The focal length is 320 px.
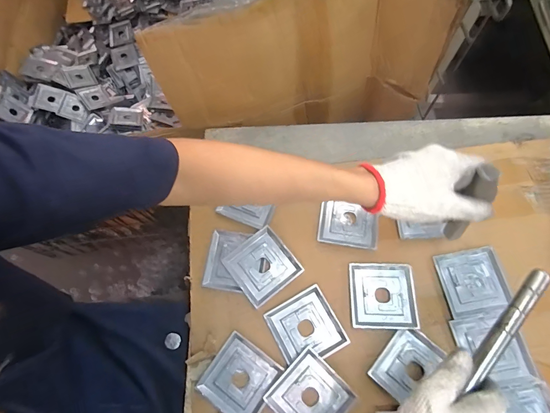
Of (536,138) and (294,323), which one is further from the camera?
(536,138)

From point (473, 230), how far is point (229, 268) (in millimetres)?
378

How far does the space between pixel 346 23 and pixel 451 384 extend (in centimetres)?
55.5

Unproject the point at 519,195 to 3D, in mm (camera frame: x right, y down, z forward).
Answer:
(388, -18, 503)

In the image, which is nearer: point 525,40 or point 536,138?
point 536,138

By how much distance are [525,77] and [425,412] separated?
1286mm

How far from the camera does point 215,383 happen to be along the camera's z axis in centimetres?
43.4

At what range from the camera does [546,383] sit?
1.353 feet

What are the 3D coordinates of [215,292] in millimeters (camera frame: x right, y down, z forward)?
(-89, 129, 475)

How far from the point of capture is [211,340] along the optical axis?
0.454 meters

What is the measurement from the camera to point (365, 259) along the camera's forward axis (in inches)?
18.89

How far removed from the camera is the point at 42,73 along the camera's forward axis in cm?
115.1

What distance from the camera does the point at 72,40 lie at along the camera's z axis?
1226 millimetres

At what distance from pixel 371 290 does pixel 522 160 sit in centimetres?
33.5

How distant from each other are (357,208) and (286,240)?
123 millimetres

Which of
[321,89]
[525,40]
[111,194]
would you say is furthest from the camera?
[525,40]

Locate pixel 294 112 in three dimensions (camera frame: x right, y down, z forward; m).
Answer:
(0.043, -0.211, 0.708)

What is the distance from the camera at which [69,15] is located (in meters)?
1.246

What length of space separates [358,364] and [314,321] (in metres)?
0.078

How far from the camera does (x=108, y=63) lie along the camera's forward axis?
1161mm

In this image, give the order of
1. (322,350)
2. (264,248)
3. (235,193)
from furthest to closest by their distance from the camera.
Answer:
1. (264,248)
2. (322,350)
3. (235,193)

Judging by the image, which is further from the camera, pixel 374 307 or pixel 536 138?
pixel 536 138

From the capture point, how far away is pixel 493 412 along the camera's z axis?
0.934 feet
